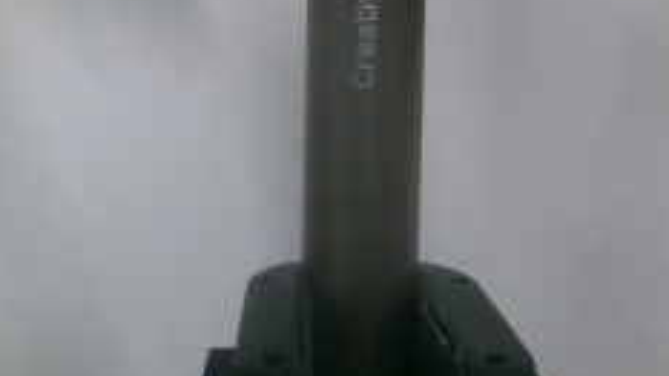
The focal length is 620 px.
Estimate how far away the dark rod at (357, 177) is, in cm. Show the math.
Real size ≈ 1.4 cm
Edges: (309, 176), (418, 179)
Apparent size = √((418 − 309)² + (179 − 176)²) = 109 px
Distance = focal length × real size ÷ apparent size = 620 × 1.4 ÷ 109 = 8.0 cm
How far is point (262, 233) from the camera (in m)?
0.176
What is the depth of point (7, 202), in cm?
19.3
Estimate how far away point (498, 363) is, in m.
0.073
